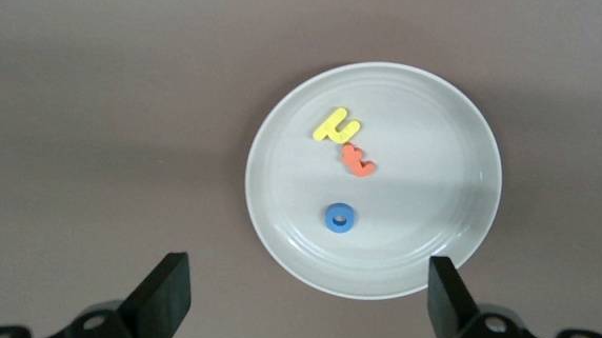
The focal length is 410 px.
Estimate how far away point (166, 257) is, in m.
0.141
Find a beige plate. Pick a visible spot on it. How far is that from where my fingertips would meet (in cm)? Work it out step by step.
Where the fingertips would meet: pixel (312, 264), depth ≈ 16.4 cm
Beige plate: pixel (443, 167), depth ≈ 32.7 cm
Ahead = object depth - fingertip depth = 32.7 - 16.4 = 16.3 cm
Right of the fingertips ≈ 9.5 cm
Down from the fingertips ≈ -1.8 cm
Straight-line distance = √(ahead² + right² + down²) = √(16.3² + 9.5² + (-1.8)²) = 19.0 cm
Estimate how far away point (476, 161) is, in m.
0.318
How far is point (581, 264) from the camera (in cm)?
35.6
